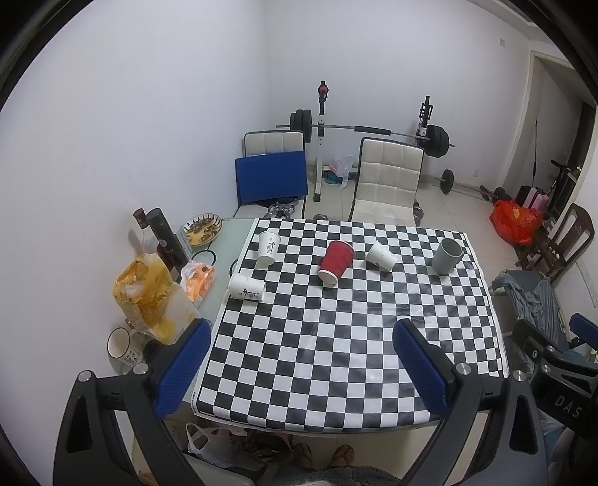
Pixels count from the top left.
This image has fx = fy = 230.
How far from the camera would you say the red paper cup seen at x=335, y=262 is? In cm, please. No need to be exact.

about 65 cm

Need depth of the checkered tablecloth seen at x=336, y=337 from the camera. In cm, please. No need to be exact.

about 56 cm

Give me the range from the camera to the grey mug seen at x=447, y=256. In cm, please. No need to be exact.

about 62 cm

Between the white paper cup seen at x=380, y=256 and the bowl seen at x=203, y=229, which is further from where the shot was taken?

the bowl

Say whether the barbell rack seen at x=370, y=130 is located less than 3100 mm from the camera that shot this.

yep

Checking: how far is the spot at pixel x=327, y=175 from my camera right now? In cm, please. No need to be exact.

about 244 cm

